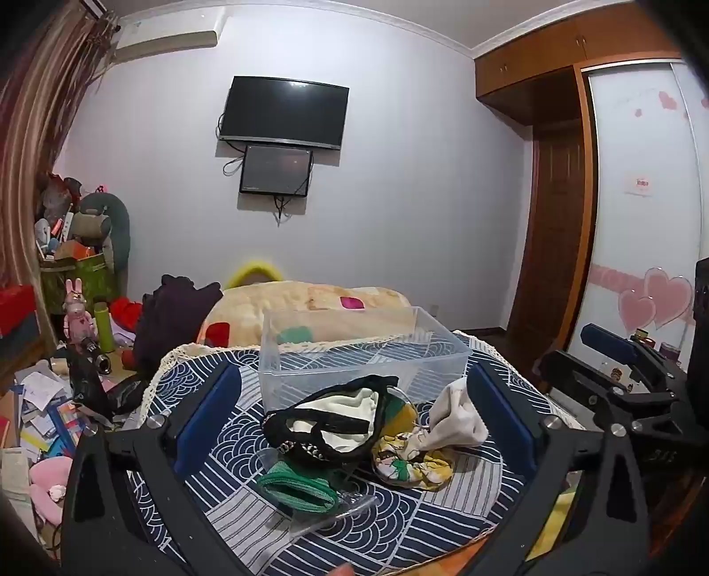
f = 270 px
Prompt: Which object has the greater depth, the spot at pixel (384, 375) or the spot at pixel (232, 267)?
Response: spot at pixel (232, 267)

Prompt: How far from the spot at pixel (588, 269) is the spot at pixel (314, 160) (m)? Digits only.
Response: 1.679

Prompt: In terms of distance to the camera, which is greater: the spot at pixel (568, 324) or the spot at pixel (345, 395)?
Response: spot at pixel (568, 324)

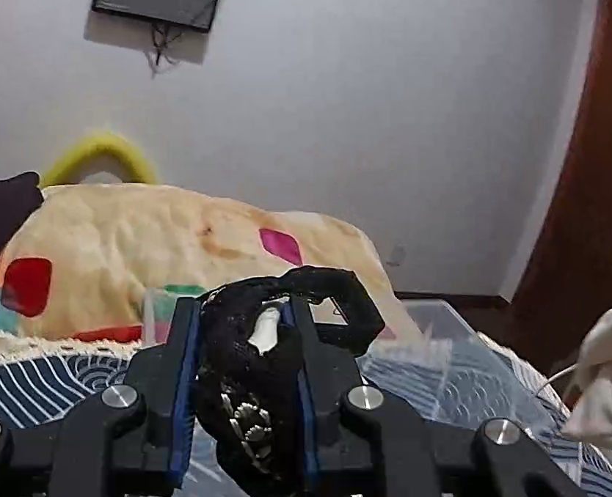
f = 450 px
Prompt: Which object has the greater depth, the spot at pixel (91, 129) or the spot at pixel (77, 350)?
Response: spot at pixel (91, 129)

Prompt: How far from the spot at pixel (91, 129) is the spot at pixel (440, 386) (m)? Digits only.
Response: 1.396

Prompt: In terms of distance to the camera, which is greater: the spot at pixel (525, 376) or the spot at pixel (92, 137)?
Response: spot at pixel (92, 137)

